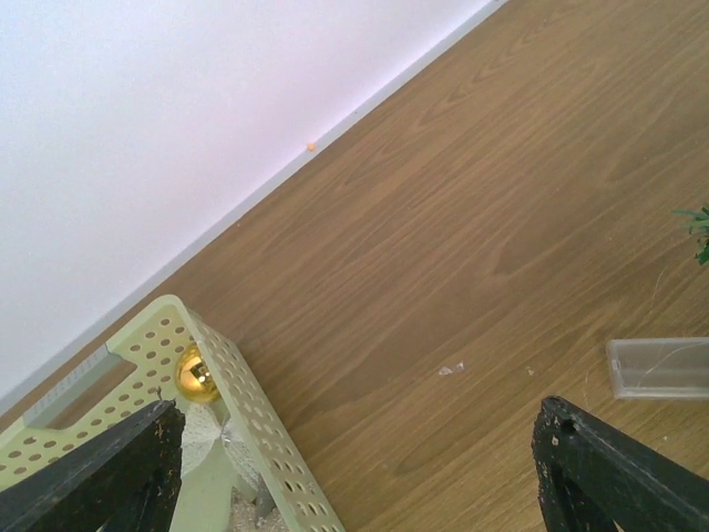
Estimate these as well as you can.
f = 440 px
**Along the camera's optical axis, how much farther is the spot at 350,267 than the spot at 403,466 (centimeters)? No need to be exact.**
9 centimetres

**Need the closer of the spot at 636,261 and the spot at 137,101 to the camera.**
the spot at 636,261

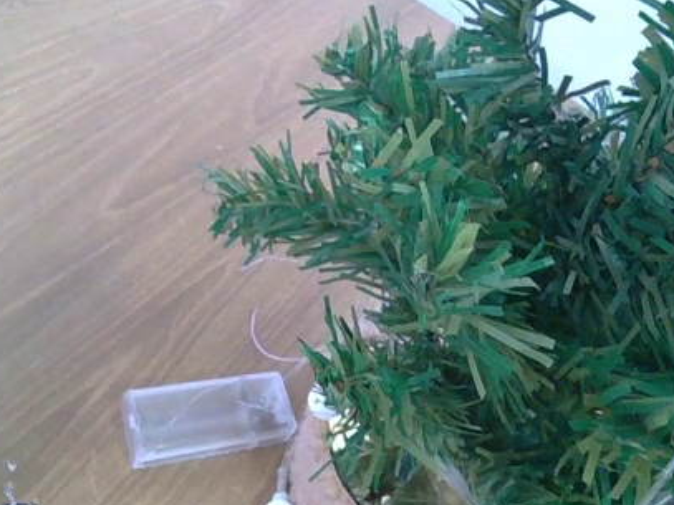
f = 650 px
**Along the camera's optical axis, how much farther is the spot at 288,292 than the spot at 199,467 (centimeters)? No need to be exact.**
9 centimetres

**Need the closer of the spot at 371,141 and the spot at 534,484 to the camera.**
the spot at 371,141

